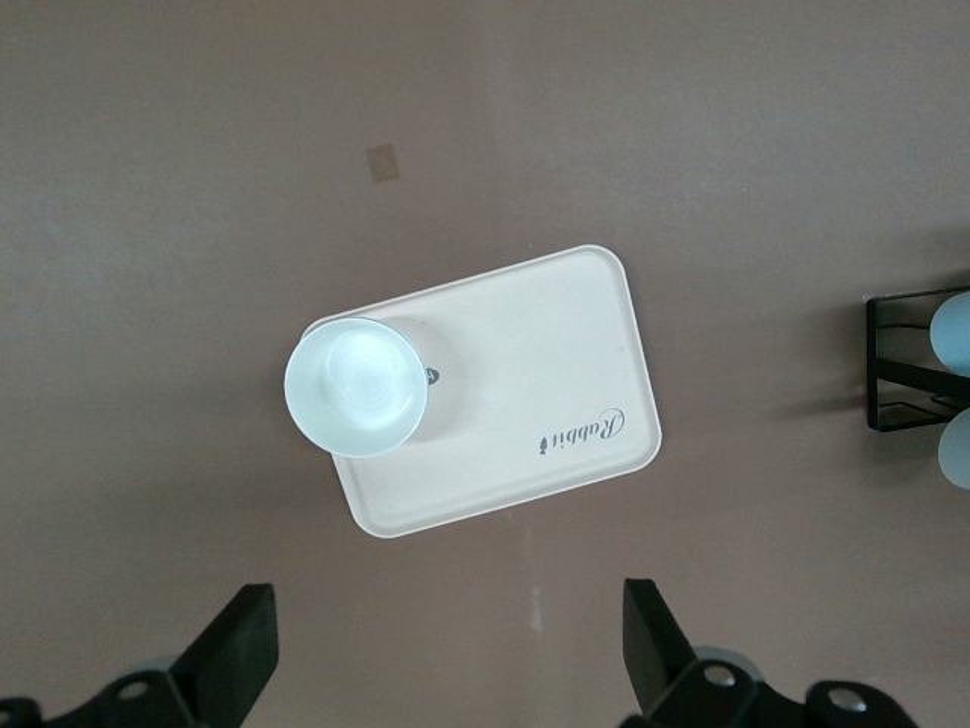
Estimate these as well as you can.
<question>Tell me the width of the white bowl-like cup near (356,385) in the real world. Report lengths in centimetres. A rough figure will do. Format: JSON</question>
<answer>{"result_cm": 12}</answer>
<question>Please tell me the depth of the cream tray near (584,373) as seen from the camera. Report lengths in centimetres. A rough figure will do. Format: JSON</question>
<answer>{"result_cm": 55}</answer>
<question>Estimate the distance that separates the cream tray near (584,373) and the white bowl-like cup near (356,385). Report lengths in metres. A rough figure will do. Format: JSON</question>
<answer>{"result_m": 0.21}</answer>
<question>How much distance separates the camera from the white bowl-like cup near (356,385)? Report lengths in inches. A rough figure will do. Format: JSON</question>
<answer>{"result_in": 21}</answer>
